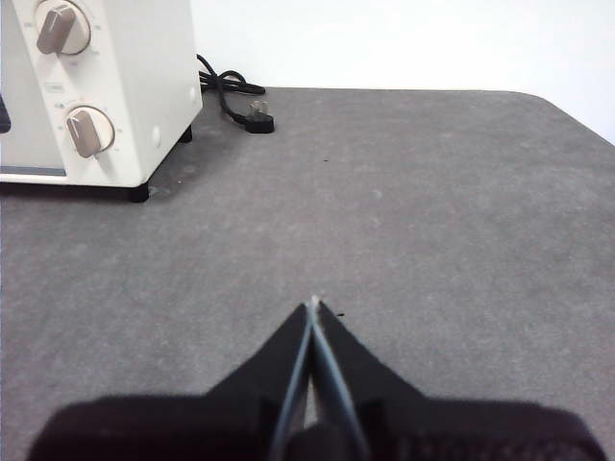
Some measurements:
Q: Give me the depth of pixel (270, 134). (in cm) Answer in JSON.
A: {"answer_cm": 55.5}
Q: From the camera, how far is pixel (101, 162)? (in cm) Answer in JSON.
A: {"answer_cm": 35.7}
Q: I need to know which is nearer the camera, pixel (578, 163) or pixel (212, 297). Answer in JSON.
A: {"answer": "pixel (212, 297)"}
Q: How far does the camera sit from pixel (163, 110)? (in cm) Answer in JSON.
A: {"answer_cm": 41.0}
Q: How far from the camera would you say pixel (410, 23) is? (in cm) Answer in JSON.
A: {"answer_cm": 68.2}
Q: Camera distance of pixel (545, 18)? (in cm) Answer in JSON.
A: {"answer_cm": 67.6}
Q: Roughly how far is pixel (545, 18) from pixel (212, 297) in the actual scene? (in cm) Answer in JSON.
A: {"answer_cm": 68.2}
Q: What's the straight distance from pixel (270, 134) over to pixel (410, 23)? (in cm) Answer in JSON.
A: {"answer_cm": 31.6}
